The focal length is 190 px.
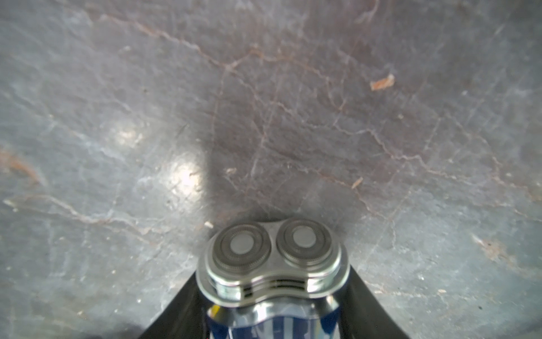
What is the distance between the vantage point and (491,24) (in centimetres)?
6.5

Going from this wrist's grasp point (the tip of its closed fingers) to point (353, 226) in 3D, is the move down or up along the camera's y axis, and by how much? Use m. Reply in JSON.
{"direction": "up", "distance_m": 0.022}

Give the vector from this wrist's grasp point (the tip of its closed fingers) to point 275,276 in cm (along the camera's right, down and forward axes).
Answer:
(0.1, -1.6, -3.4)

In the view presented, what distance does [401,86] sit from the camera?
70 mm

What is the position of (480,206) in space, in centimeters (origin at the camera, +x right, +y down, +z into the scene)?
(10.8, 2.0, 9.9)

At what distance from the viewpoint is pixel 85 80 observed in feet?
0.196

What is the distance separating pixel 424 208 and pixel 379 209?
2.4 centimetres

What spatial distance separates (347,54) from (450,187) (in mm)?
81

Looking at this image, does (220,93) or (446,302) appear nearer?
(220,93)

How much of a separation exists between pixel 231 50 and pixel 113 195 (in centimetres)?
7.0

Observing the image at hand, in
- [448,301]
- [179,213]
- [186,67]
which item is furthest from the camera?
[448,301]

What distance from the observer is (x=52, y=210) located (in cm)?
7.6

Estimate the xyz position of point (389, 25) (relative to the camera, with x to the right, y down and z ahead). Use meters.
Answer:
(0.038, -0.043, 0.062)

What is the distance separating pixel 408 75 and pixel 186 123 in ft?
0.270

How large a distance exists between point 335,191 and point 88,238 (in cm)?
11.1

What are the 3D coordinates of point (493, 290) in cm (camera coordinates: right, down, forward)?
(15.4, 8.3, 13.2)

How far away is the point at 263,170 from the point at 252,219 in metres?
0.024

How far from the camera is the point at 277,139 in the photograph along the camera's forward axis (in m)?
0.074

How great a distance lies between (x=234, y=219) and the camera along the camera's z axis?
3.38 inches

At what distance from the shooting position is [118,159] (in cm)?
7.0

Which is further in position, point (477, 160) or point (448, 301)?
point (448, 301)

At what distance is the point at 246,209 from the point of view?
85 mm

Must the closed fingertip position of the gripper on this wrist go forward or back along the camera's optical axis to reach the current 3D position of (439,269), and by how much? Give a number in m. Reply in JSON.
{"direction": "forward", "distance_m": 0.021}

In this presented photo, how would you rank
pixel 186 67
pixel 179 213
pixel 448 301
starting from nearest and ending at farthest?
pixel 186 67 < pixel 179 213 < pixel 448 301

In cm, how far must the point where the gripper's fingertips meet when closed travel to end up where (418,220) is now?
7.9

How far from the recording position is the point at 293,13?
0.191 feet

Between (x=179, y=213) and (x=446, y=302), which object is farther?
(x=446, y=302)
